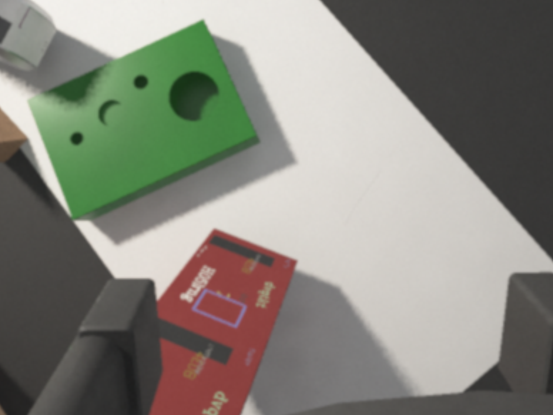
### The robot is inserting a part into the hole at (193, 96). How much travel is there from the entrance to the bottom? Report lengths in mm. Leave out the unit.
17

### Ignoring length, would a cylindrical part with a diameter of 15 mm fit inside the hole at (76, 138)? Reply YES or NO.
NO.

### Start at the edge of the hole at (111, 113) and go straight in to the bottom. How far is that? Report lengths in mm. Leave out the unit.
3

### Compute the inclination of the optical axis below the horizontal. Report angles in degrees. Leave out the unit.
86

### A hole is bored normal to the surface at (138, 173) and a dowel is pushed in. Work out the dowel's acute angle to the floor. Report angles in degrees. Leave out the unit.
90

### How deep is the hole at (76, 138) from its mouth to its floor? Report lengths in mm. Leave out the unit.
7

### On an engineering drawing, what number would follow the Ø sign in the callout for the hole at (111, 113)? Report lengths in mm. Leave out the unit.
16

